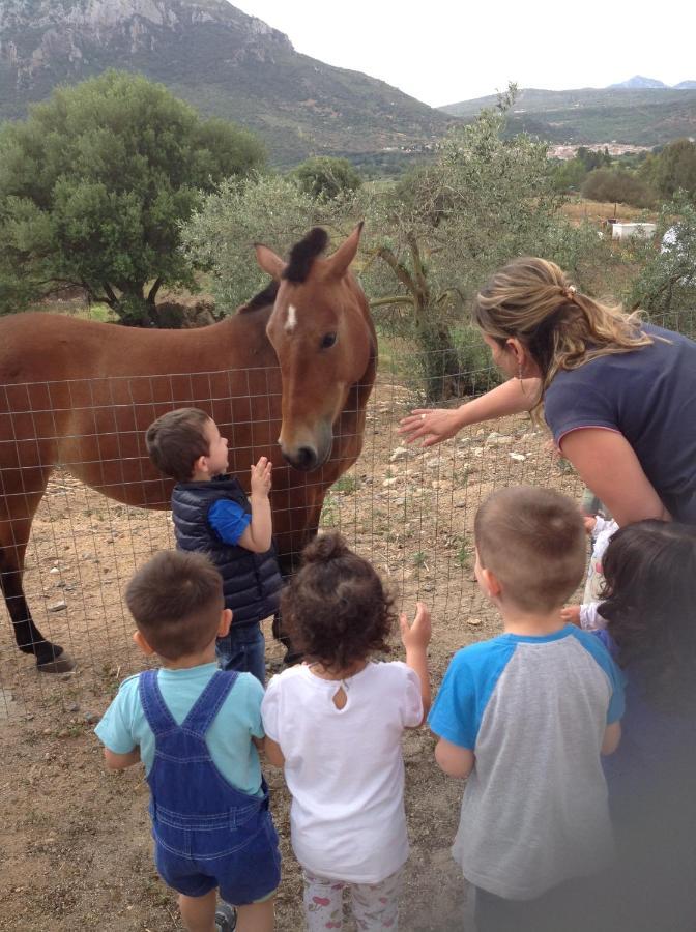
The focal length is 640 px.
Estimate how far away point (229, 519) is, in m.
2.326
